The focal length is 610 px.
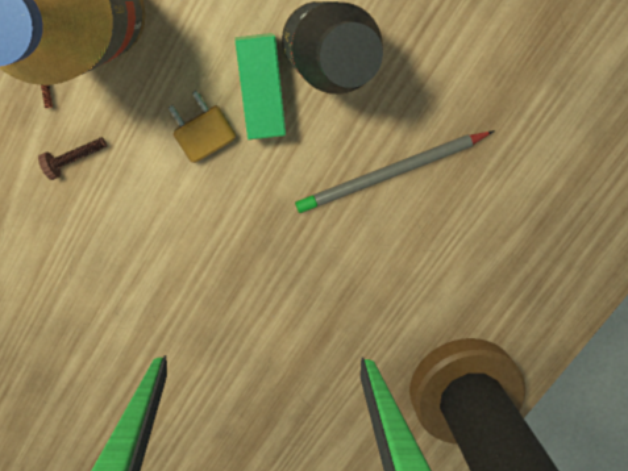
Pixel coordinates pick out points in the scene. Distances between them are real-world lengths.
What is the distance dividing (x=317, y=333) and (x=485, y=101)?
21.4 centimetres

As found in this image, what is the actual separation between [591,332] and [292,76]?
320 millimetres

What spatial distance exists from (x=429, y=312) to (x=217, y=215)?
184mm

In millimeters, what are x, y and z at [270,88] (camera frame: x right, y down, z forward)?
(-27, -92, 377)

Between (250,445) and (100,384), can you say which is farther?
(250,445)

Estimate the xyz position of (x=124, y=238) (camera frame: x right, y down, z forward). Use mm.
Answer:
(-138, 3, 437)

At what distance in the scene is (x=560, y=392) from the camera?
138.5cm

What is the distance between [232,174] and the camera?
0.430 meters

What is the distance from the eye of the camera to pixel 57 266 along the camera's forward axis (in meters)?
0.439

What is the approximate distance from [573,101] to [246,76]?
235 mm

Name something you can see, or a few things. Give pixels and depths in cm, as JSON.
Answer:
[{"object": "block", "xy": [260, 86], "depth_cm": 37.5}, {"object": "bottle", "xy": [52, 17], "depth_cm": 23.1}, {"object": "pen", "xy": [390, 171], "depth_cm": 43.4}, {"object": "charger", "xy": [203, 130], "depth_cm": 40.0}, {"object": "bolt", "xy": [67, 158], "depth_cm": 39.9}]

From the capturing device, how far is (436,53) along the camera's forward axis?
41.6cm

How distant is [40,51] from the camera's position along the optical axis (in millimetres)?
234

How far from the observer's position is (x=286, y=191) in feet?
1.441

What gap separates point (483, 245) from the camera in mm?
474

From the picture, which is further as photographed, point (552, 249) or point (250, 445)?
point (250, 445)

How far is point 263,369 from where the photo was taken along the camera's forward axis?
1.613 ft
